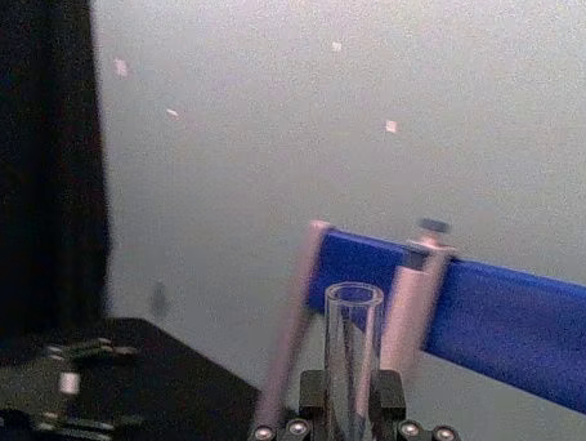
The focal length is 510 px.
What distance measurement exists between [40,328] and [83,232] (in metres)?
0.208

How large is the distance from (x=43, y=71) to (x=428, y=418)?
34.95 inches

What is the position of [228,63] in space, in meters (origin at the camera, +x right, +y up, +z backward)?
(-0.086, 0.212, -0.693)

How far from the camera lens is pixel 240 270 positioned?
2.361ft

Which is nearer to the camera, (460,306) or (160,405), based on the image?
(460,306)

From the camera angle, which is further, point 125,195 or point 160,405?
point 125,195

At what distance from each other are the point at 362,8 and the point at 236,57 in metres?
0.220

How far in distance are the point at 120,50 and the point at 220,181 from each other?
0.369 m

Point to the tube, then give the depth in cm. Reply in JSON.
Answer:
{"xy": [350, 381], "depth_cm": 13.8}

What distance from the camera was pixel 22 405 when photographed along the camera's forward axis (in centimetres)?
39.8

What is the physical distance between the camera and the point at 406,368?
0.331 m

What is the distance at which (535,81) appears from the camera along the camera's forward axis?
0.392 metres

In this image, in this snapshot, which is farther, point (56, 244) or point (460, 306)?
point (56, 244)

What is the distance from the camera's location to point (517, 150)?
40.8 centimetres

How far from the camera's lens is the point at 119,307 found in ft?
3.404

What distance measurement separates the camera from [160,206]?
0.872 m

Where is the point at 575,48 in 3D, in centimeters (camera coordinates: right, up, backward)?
(21.3, 13.0, -36.7)

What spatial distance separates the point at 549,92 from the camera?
0.385m
